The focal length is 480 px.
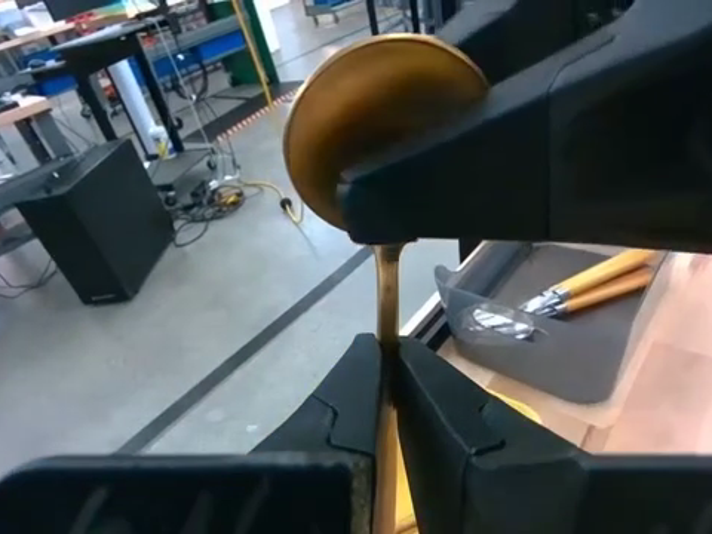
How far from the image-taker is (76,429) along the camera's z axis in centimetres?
157.1

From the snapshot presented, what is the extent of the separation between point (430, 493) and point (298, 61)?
17.062 ft

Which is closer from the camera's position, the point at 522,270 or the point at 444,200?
the point at 444,200

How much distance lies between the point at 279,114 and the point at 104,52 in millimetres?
1464

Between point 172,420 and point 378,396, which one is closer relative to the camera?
point 378,396

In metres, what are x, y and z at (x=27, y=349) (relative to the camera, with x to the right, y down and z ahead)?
(-1.411, 0.353, 2.004)

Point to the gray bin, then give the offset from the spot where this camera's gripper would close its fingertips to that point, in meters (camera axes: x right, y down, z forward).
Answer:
(562, 356), offset (0.131, 0.040, 0.214)

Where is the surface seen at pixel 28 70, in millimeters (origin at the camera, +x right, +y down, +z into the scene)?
(-1738, -1044, 2490)

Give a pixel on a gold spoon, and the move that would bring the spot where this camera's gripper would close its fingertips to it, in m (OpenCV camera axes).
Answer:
[355, 103], offset (-0.007, -0.050, -0.021)

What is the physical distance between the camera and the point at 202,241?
2465mm

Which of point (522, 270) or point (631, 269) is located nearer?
point (631, 269)

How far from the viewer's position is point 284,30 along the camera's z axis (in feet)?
17.62

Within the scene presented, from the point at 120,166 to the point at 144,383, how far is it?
1.05m

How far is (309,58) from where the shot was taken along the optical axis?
4.77 m

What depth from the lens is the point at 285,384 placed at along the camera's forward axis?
5.092 ft

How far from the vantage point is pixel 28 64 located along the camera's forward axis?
8.566ft

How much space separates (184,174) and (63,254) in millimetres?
1130

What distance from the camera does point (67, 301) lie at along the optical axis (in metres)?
2.25

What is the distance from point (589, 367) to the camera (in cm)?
32.0
